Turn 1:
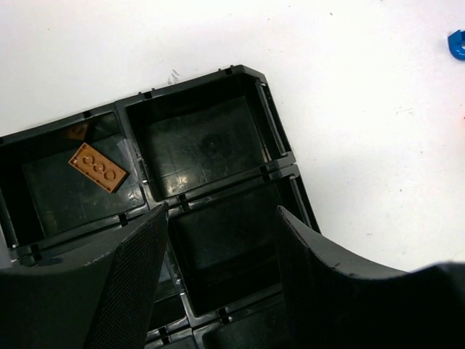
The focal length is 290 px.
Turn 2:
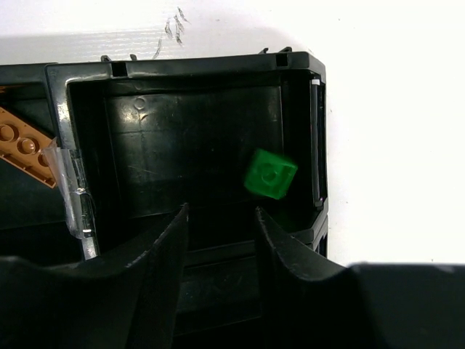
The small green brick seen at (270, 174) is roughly 3.5cm across.
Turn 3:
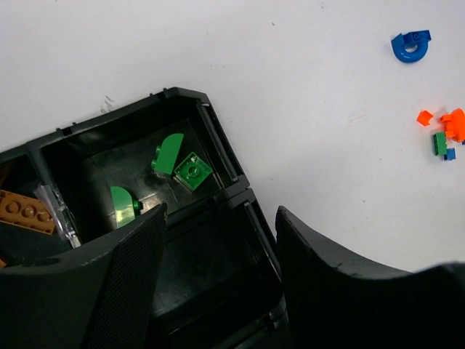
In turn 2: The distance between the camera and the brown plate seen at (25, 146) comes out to 20.9cm.
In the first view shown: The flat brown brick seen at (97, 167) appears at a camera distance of 35.0cm.
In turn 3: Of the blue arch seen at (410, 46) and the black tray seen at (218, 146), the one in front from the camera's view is the black tray.
